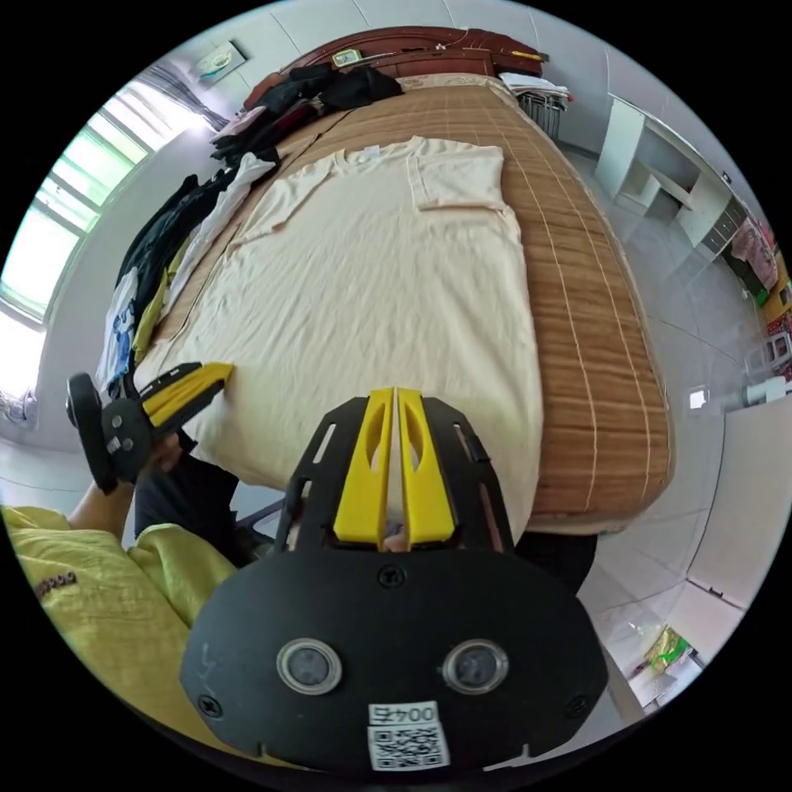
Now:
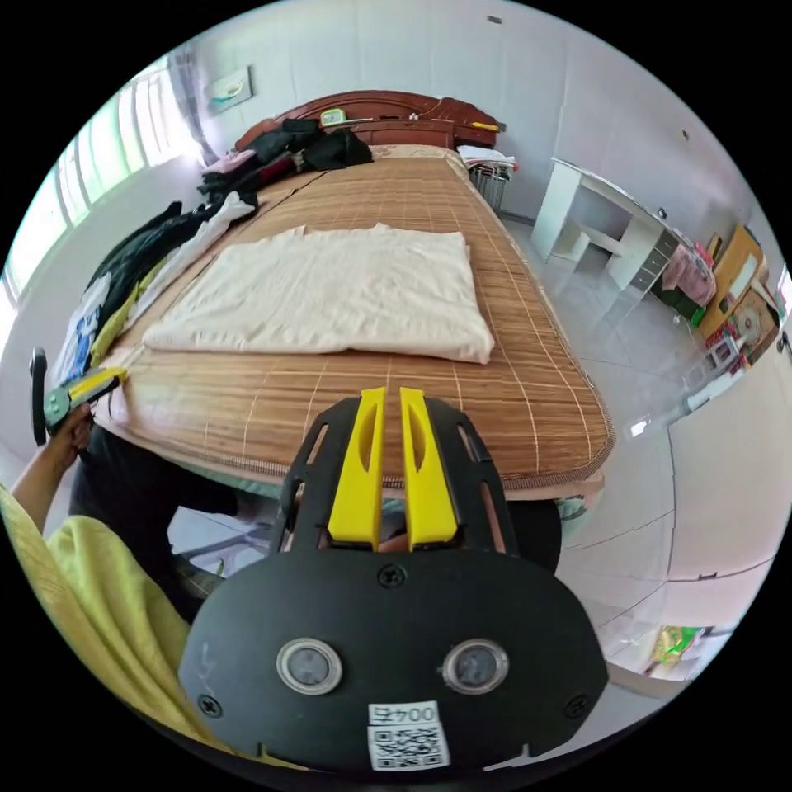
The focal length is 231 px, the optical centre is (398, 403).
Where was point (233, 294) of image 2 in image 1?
[262, 265]
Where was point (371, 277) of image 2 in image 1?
[416, 232]
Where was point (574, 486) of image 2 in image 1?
[618, 514]
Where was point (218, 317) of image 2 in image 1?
[248, 294]
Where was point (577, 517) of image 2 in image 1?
[615, 528]
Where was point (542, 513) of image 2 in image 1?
[579, 534]
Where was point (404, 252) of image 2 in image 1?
[455, 197]
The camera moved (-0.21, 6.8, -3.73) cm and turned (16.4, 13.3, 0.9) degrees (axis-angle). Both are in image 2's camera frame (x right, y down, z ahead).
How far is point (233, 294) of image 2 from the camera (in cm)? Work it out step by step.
Same point in image 1: (262, 265)
Lens distortion: too large to triangulate
Depth ≈ 38.1 cm
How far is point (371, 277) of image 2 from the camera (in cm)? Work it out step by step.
Same point in image 1: (416, 232)
Lens distortion: too large to triangulate
Depth ≈ 38.2 cm
